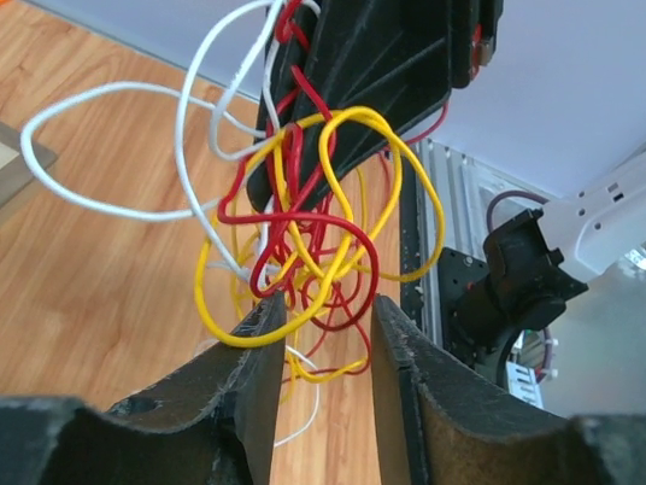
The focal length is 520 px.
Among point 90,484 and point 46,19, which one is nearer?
point 90,484

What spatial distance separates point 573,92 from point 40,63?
64.0 cm

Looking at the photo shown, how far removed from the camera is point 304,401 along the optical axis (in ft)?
1.416

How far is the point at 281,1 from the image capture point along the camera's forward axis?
15.3 cm

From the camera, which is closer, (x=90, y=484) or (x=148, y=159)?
(x=90, y=484)

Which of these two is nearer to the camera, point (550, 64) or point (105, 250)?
point (105, 250)

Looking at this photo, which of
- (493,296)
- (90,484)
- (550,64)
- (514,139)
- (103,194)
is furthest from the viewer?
(514,139)

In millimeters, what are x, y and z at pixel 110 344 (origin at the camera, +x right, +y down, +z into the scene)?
(-159, 76, 392)

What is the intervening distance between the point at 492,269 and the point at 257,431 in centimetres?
43.0

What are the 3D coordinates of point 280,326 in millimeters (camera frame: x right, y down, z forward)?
(-10, 19, 120)

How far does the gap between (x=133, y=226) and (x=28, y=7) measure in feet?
1.011

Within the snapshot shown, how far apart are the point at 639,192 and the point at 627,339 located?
354 mm

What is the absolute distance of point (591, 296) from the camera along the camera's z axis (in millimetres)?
696

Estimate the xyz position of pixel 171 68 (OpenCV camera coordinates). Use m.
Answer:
(-0.177, -0.205, 0.614)

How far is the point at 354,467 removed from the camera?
414 millimetres

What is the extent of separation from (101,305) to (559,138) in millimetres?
644

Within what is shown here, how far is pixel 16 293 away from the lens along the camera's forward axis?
1.261 feet

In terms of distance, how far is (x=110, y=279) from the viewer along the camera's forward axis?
1.388ft

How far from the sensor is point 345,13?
14.9 cm

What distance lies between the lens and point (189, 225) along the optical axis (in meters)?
0.489

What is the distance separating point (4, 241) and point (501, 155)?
64.5cm

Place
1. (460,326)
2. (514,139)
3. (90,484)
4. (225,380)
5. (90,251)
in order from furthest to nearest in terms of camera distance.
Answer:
(514,139) → (460,326) → (90,251) → (225,380) → (90,484)

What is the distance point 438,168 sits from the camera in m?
0.728
